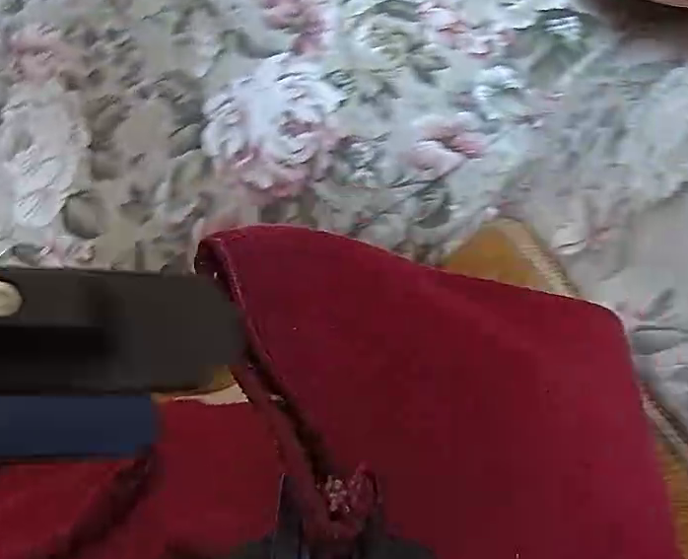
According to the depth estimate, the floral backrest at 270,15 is 50.6 cm from the camera.
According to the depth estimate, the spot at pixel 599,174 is 37.1 cm from the camera.
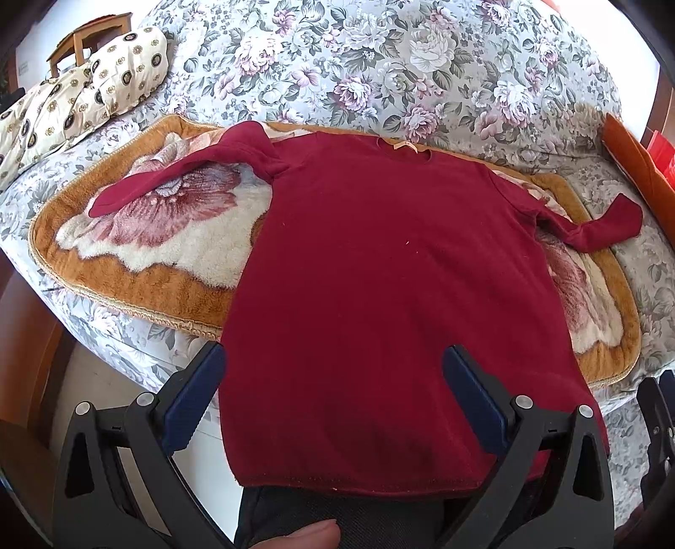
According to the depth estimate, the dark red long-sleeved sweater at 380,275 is 24.0 cm from the camera.
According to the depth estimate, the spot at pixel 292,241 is 25.9 cm from the camera.
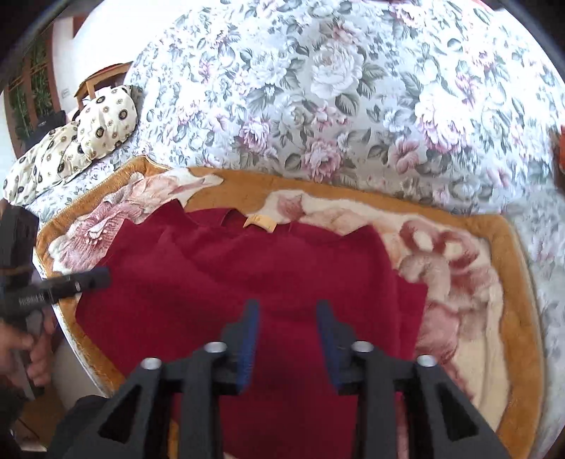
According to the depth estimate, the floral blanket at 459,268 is 24.0 cm from the camera.
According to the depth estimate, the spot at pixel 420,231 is 30.3 cm from the camera.
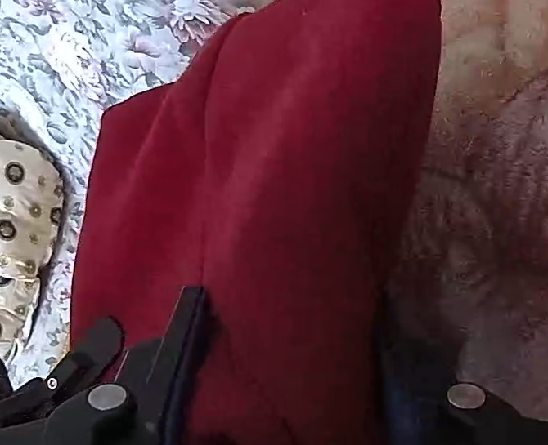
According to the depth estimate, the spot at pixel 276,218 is 9.7 cm from the camera.
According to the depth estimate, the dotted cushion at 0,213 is 77.3 cm from the camera.
